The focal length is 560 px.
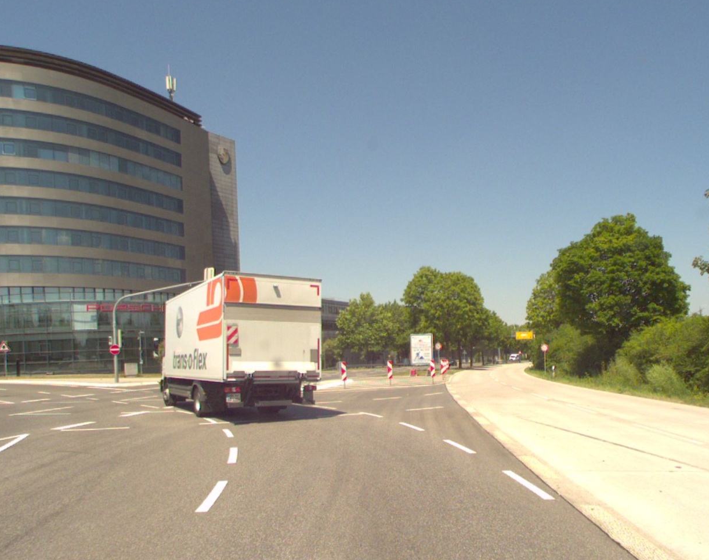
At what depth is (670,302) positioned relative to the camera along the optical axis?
38.2 meters

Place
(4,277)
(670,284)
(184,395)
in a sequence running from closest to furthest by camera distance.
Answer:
(184,395) < (670,284) < (4,277)

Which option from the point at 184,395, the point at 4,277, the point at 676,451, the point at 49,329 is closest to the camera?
the point at 676,451

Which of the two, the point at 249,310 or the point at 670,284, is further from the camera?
the point at 670,284

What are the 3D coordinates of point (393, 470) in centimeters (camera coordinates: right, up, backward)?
(53, -252, -726)

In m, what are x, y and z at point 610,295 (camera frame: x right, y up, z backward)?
(17.17, -1.10, -37.33)

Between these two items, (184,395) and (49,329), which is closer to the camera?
(184,395)

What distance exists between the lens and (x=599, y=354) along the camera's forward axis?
39.5 metres

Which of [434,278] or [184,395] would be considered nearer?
[184,395]

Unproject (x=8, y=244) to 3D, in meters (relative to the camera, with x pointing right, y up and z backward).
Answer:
(-41.55, 3.87, -70.03)

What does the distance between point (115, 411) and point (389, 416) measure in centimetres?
907

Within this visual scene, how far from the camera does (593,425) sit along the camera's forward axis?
12.2m

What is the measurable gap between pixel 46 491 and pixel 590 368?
1709 inches

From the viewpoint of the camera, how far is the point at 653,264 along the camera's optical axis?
36.9 metres

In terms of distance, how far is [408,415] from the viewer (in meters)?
14.7

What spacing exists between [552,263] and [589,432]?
109 ft

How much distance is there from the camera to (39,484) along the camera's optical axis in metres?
6.87

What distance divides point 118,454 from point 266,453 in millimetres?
2562

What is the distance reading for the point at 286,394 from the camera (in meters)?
14.0

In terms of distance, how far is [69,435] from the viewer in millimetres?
12026

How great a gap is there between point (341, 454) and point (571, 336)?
48064mm

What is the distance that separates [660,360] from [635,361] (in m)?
5.74

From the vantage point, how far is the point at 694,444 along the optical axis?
9.35 m
